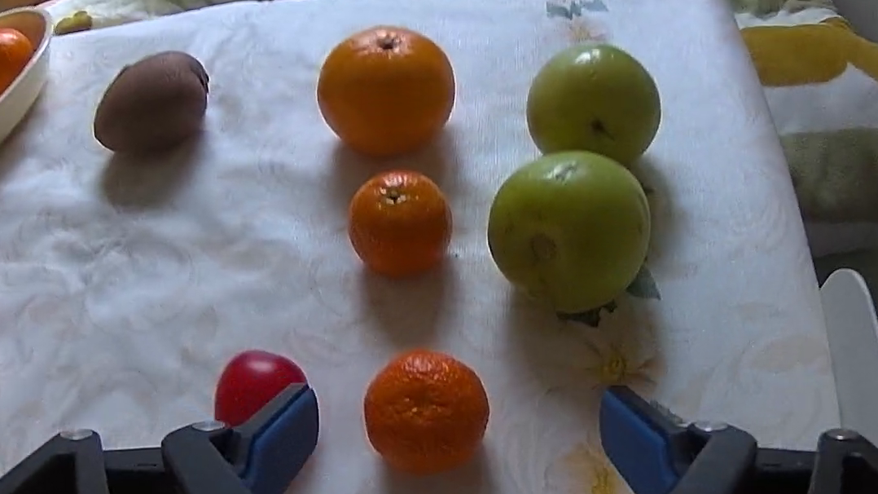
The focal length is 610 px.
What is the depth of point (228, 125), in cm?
27.8
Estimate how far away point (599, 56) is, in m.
0.218
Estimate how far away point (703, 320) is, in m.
0.192
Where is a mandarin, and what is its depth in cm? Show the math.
Location: (426, 412)
Edges: (364, 420), (489, 403)
Size in pixels = √((489 − 364)² + (420 − 403)²) = 126 px
Real size ≈ 3.6 cm
Distance from the camera = focal length × real size / size in pixels = 610 × 3.6 / 126 = 17.4 cm
